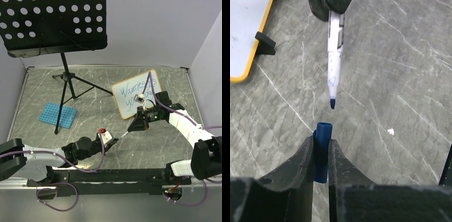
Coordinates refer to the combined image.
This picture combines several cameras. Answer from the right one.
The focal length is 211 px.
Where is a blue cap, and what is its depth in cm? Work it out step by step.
Pixel: (321, 158)
Edges: (317, 182), (323, 122)
Span in the image = sqrt((323 - 317)**2 + (182 - 122)**2) = 60 px
Physical span ~ 4.1 cm
Depth = focal length * physical span / span in the image = 211 * 4.1 / 60 = 14.4 cm
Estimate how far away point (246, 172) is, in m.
0.248
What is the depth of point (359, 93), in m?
0.300
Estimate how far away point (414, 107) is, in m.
0.287
